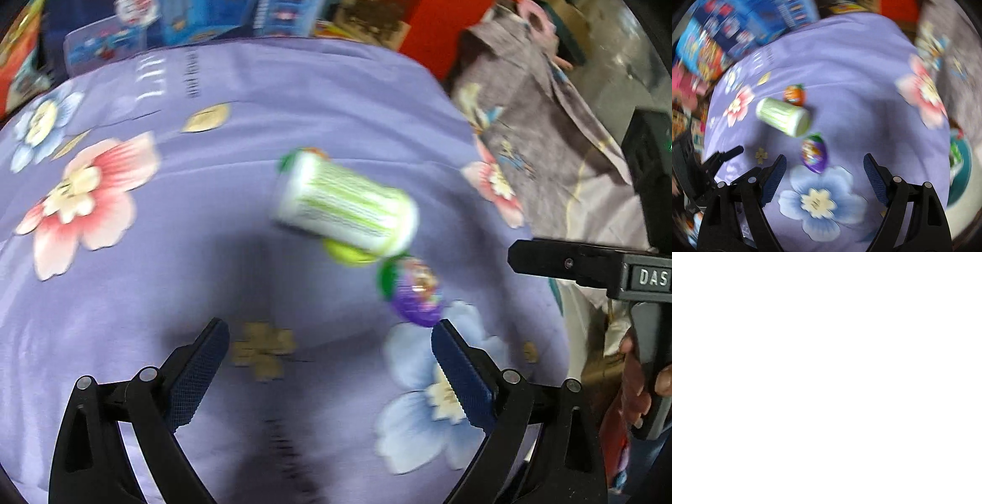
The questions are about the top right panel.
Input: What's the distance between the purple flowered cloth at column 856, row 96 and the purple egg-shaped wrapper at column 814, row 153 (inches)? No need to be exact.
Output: distance from the purple flowered cloth at column 856, row 96 to the purple egg-shaped wrapper at column 814, row 153 is roughly 5 inches
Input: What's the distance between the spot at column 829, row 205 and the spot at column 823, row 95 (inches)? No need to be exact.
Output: distance from the spot at column 829, row 205 to the spot at column 823, row 95 is roughly 9 inches
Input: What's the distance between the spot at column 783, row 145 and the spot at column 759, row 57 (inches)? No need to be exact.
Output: distance from the spot at column 783, row 145 to the spot at column 759, row 57 is roughly 13 inches
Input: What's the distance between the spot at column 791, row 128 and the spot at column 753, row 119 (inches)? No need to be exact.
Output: distance from the spot at column 791, row 128 to the spot at column 753, row 119 is roughly 7 inches
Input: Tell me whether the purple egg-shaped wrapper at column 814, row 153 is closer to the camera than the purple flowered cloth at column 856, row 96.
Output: yes
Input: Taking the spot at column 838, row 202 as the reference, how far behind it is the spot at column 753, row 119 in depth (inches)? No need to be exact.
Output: The depth gap between the spot at column 838, row 202 and the farther spot at column 753, row 119 is 4 inches.
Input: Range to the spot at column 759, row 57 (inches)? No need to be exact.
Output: The spot at column 759, row 57 has a depth from the camera of 13 inches.
